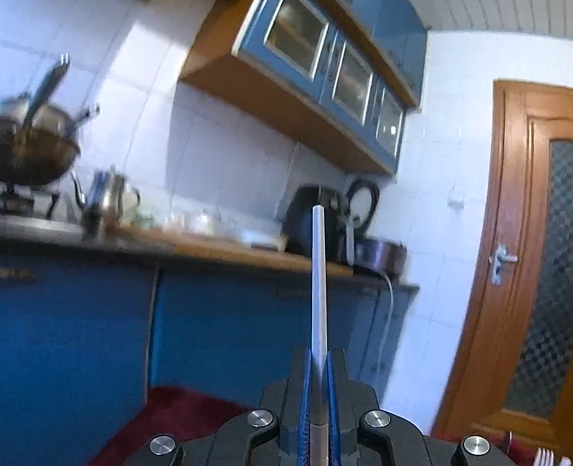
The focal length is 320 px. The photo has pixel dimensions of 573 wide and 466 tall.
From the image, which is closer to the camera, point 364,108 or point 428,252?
point 364,108

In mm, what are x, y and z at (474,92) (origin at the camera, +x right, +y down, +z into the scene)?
(961, -792, 1359)

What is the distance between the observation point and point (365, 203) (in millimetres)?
1548

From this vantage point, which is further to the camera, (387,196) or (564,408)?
(387,196)

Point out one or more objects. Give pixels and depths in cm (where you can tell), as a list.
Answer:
- white chopstick (319, 281)
- red cloth (165, 420): 31.4 cm

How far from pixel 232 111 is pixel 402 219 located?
95.8cm

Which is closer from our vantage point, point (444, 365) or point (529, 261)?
point (529, 261)

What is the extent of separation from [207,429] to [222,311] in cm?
28.2

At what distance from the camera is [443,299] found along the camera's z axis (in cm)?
131.3

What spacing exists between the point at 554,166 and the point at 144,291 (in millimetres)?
1608

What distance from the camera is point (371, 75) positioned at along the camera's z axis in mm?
1270

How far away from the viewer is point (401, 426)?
0.068m

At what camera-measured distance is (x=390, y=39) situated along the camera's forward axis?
1.213 m

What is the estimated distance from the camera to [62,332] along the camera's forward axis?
0.359 m

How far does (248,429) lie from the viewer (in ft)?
0.235

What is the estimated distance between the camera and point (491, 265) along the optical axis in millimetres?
1177

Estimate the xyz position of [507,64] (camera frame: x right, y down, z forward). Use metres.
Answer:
(1.153, -0.986, 1.249)

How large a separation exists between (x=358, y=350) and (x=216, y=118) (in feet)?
3.251
